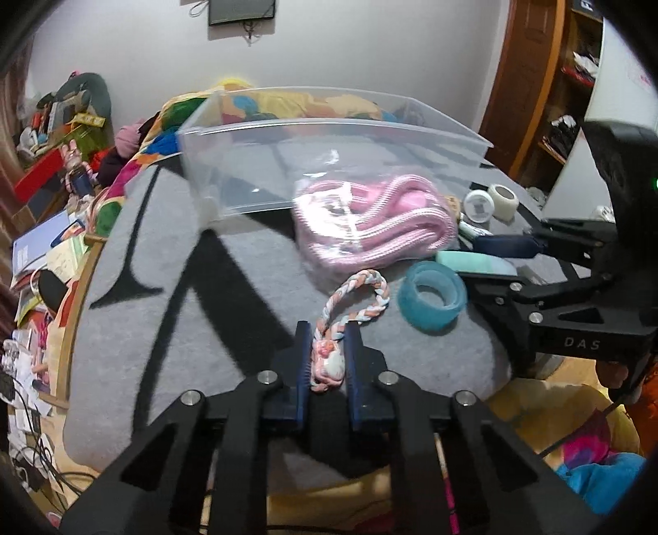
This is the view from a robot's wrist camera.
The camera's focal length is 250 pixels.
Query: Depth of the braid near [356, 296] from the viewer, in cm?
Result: Looks like 14.4 cm.
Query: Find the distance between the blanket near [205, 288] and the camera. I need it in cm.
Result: The camera is 13.9 cm from the blanket near [205, 288].
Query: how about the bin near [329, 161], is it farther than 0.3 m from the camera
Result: no
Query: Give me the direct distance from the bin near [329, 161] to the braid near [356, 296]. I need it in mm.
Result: I'd say 96 mm.
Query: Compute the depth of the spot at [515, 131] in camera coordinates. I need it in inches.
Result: It's roughly 58.2 in from the lens.
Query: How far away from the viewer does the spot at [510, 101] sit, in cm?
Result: Approximately 138.7 cm.
